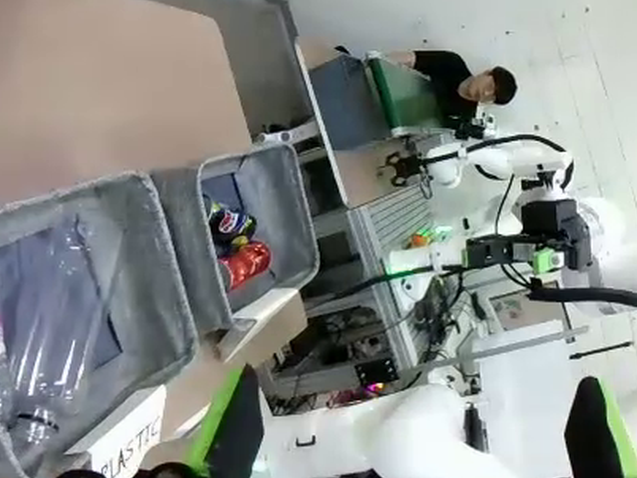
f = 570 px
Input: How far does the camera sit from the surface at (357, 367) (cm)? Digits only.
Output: 210.5
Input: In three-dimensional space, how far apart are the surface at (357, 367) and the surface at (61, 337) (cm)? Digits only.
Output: 164.5
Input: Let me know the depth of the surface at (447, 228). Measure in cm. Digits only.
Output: 250.3
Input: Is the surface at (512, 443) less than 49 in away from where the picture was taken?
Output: No.
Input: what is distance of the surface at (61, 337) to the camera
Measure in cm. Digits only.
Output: 55.8
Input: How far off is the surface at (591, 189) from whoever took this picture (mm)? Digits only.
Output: 3026
